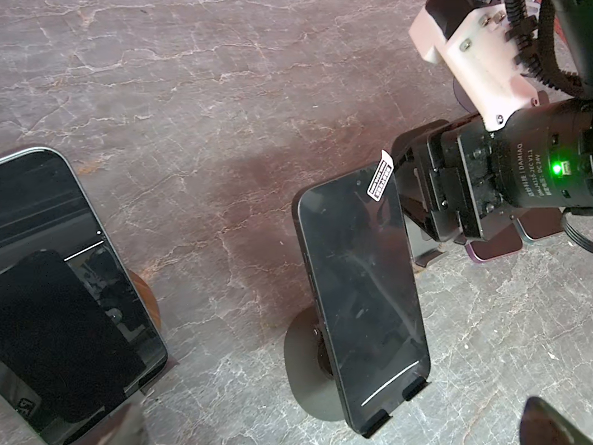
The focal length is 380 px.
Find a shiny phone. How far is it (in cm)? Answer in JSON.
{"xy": [361, 296], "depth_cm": 22.3}
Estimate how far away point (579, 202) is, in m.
0.197
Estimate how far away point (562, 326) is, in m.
0.385
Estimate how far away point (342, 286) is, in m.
0.215
